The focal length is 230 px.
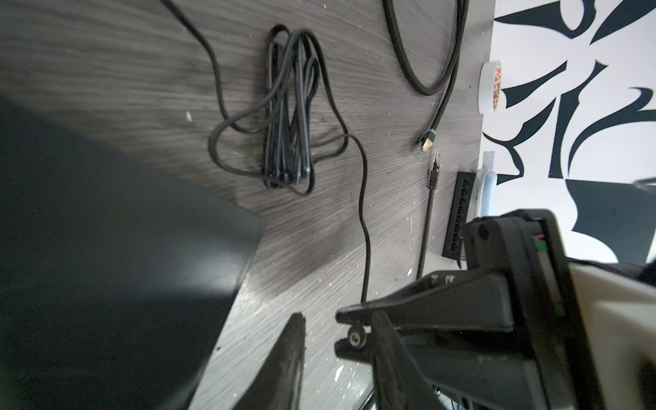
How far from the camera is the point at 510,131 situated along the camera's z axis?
541 mm

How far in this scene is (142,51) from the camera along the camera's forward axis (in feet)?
0.235

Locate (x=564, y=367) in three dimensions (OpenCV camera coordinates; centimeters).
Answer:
(8.8, 6.2, 8.8)

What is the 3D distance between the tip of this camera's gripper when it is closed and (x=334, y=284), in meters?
0.072

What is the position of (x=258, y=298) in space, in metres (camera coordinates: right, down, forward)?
(-0.039, 0.048, 0.116)

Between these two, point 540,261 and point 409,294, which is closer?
point 540,261

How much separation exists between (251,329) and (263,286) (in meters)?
0.021

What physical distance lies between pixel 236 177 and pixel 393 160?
0.484 ft

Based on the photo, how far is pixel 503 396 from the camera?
8.8 cm

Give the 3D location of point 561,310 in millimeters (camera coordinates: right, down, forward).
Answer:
(92, 44, 93)

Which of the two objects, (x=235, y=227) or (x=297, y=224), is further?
(x=297, y=224)

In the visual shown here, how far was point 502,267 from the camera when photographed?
10.3 cm

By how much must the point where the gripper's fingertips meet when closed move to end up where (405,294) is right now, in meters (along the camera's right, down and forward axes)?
(0.042, 0.004, 0.042)

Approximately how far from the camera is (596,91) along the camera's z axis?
1.466ft

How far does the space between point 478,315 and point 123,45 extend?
0.509 feet

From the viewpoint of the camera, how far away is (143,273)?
58 millimetres

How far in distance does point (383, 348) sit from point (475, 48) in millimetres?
474

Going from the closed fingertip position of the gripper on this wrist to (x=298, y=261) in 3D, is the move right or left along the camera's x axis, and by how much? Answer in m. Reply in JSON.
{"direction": "left", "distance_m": 0.021}

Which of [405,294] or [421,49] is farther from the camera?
[421,49]

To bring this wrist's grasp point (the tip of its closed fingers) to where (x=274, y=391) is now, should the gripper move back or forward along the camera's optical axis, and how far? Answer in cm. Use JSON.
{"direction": "back", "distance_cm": 3.7}

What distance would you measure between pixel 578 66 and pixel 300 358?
0.687m

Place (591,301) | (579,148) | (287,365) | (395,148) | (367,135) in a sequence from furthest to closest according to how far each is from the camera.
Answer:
(579,148) > (395,148) > (367,135) > (591,301) > (287,365)

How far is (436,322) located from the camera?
102 mm

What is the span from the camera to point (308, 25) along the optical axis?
11.9 cm

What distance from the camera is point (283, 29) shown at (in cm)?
10.7

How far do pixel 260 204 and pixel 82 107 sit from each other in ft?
0.209

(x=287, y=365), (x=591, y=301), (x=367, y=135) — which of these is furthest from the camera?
(x=367, y=135)
